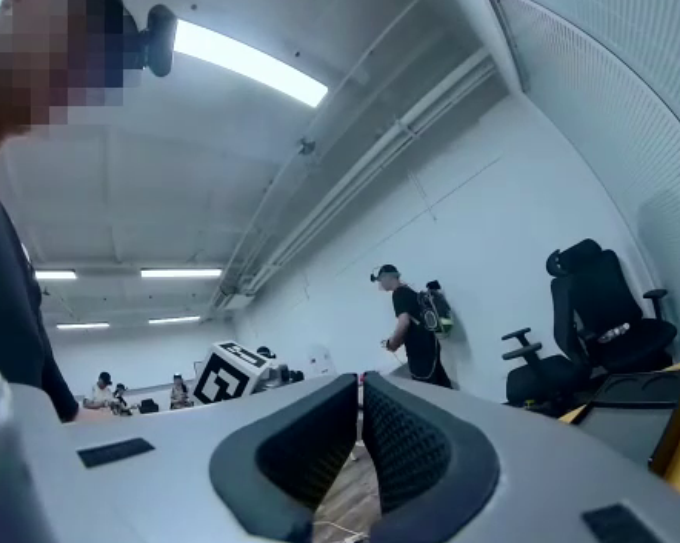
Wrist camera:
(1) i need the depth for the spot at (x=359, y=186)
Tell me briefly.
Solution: Approximately 2.47 m.
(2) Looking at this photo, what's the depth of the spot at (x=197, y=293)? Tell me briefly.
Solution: 5.18 m from the camera.
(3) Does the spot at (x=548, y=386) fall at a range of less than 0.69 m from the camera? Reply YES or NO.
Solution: NO.
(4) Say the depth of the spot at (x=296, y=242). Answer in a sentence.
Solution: It's 3.28 m away.
